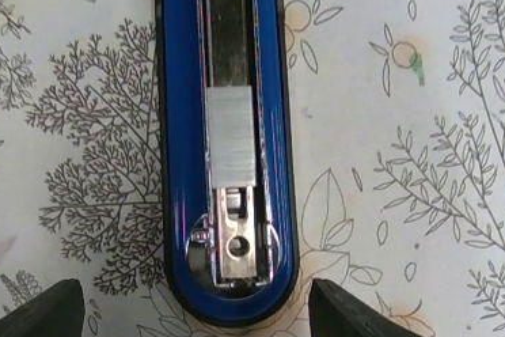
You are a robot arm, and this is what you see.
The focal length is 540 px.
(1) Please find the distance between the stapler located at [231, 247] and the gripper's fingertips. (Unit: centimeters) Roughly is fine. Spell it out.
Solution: two centimetres
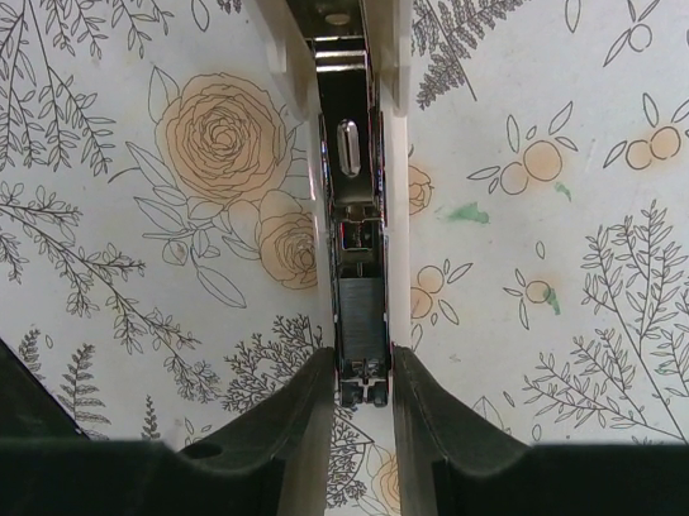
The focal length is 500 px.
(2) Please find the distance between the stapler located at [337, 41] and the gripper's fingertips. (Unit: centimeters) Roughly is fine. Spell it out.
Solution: nine centimetres
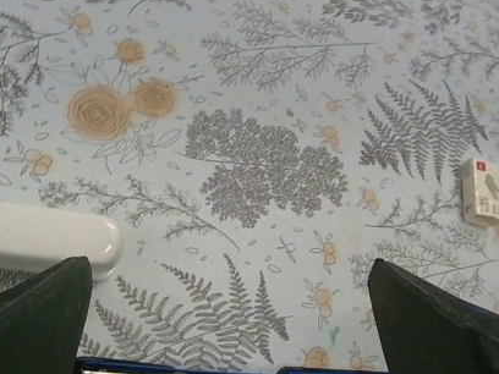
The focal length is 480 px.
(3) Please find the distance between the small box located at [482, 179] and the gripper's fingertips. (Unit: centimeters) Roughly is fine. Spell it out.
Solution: thirty-four centimetres
